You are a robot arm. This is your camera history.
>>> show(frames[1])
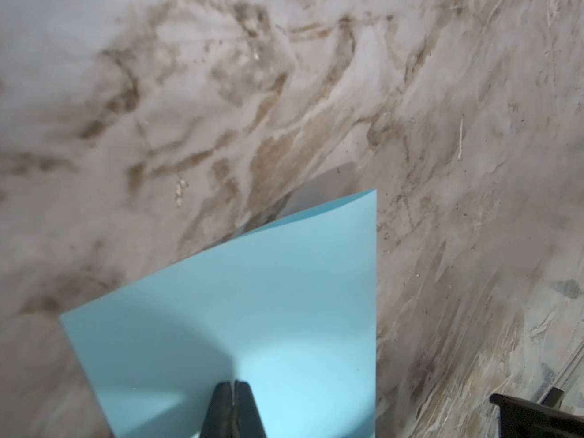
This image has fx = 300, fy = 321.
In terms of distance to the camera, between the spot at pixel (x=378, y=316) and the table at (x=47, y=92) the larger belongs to the spot at pixel (x=378, y=316).
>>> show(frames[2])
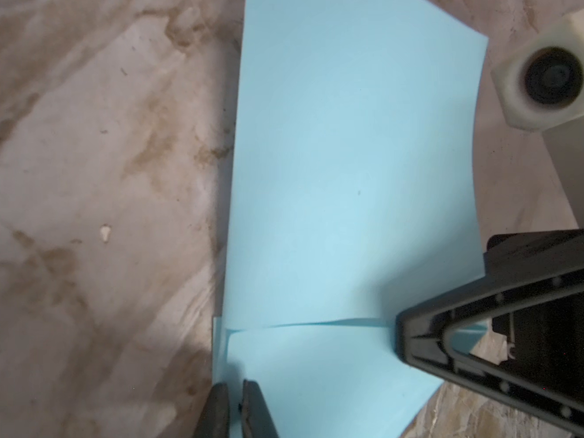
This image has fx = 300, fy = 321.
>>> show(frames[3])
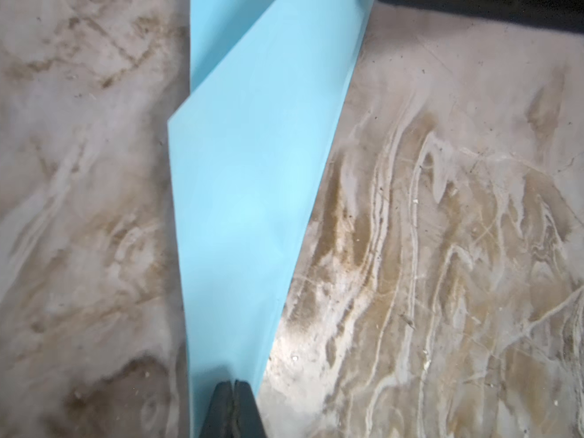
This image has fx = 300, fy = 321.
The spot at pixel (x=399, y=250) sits 5 inches from the camera.
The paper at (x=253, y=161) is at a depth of 4 inches.
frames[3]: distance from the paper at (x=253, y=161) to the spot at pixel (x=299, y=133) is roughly 1 inch
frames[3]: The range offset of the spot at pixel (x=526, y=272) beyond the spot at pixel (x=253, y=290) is 3 inches.
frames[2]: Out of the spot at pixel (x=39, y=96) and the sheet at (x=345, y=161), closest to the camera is the spot at pixel (x=39, y=96).
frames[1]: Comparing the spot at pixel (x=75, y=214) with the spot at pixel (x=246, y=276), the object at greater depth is the spot at pixel (x=246, y=276).
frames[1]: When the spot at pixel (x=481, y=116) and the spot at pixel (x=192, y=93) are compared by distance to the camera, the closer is the spot at pixel (x=192, y=93).
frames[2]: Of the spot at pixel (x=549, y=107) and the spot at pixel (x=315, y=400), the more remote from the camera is the spot at pixel (x=549, y=107).
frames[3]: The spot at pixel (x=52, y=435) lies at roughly 3 inches from the camera.
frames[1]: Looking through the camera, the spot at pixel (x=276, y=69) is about 3 inches away.
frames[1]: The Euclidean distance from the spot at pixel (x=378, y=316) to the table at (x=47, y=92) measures 6 inches.
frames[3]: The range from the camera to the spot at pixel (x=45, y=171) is 3 inches.
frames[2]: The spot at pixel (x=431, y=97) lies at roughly 5 inches from the camera.
